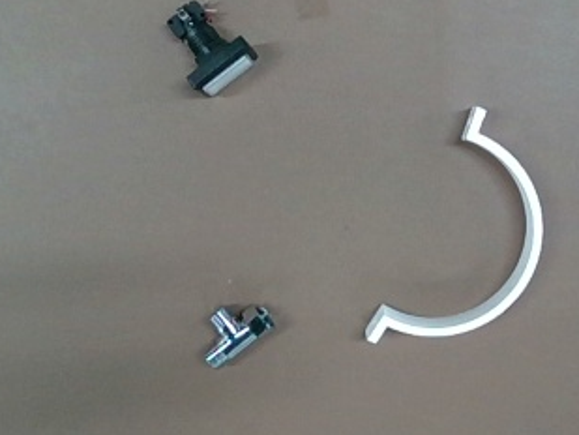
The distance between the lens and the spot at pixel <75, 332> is 0.582 metres.
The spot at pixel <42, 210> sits 0.572 metres from the camera.
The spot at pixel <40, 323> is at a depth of 0.584 metres.
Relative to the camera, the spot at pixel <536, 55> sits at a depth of 0.530 metres.
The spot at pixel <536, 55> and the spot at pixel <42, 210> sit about 0.394 metres from each other.
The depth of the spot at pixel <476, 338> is 0.560 metres.
